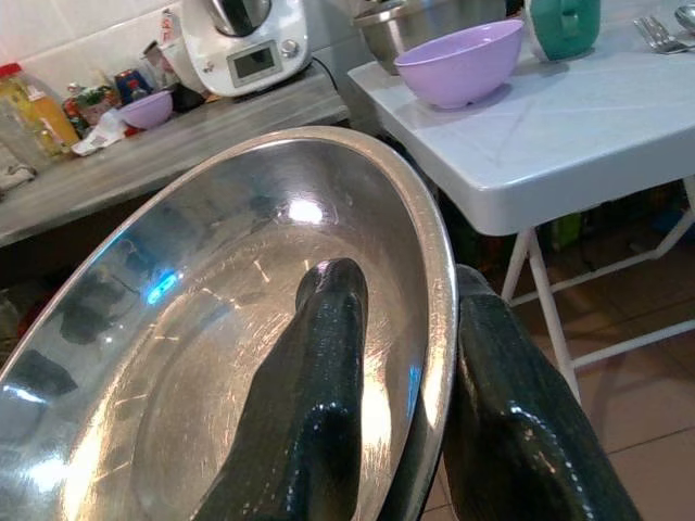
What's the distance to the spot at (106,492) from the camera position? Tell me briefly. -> The spot at (106,492) sits 0.151m from the camera.
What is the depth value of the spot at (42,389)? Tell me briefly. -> The camera depth at the spot at (42,389) is 0.171m.
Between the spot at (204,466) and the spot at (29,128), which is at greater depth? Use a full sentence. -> Comparing the spot at (29,128) and the spot at (204,466), the more distant object is the spot at (29,128).
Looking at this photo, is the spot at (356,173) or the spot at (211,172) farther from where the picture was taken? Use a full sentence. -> Of the pair the spot at (356,173) and the spot at (211,172), the one farther out is the spot at (211,172).
